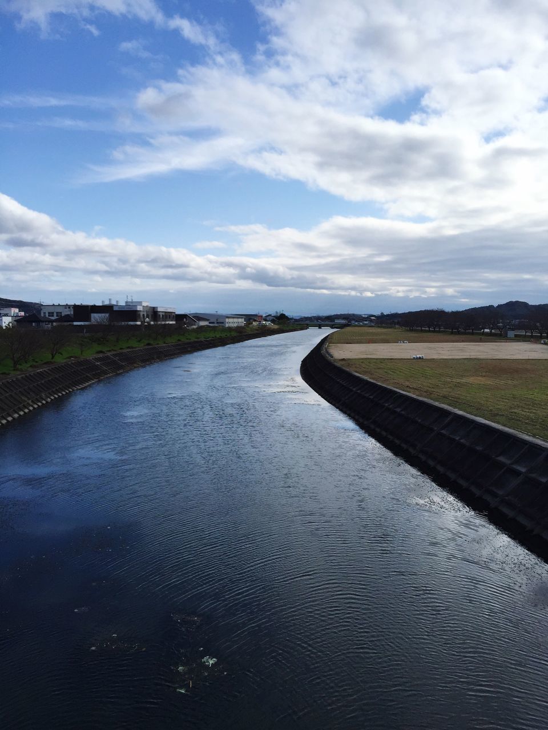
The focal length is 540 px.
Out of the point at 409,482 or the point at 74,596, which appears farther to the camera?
the point at 409,482

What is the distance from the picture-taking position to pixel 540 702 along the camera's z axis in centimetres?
894

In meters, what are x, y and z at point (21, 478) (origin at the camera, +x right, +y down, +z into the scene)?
(-9.88, 4.44, 21.27)

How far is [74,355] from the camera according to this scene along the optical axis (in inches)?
2376

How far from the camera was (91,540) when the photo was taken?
14.9 meters

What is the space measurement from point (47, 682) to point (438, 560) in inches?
367

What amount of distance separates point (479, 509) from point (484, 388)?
56.0ft

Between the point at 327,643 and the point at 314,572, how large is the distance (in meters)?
2.70

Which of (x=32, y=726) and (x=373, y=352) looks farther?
(x=373, y=352)

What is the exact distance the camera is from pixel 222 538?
15.1 meters

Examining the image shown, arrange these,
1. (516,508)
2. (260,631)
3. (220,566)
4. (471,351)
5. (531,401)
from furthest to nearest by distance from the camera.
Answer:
(471,351) > (531,401) > (516,508) > (220,566) > (260,631)

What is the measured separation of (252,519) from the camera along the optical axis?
54.0 feet

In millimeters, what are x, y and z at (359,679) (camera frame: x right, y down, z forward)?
(1507, 5522, 9516)

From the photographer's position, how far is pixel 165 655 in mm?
10062

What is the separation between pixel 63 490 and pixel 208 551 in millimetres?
7840

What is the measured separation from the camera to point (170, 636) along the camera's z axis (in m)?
10.6

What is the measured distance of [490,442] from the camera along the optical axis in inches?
769

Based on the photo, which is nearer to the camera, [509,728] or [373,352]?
[509,728]

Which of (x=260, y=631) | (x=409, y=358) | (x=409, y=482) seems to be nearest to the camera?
(x=260, y=631)

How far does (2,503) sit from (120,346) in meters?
62.0

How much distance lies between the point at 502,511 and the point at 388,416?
13.3 metres

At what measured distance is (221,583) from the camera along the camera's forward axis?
12617 millimetres

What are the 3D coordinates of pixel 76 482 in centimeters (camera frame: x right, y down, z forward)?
(-742, 441, 2041)
